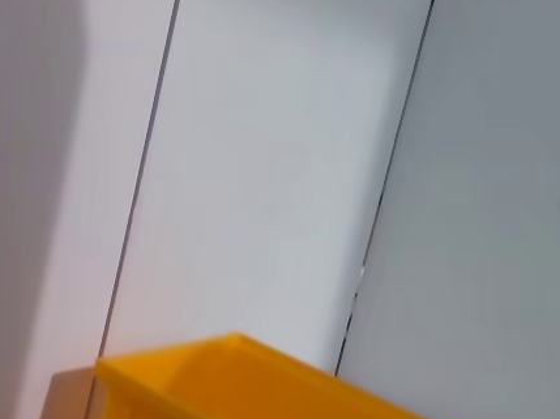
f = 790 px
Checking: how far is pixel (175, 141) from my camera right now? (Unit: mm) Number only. 521
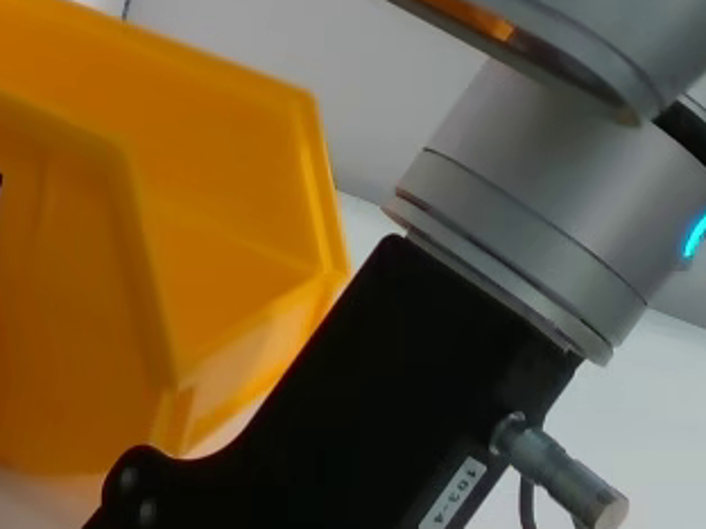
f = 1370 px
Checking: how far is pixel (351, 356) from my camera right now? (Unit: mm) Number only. 251
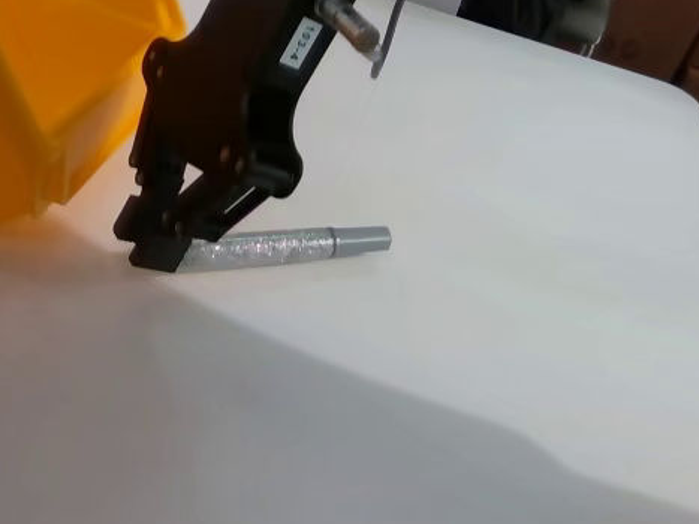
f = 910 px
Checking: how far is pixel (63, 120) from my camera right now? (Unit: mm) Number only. 335
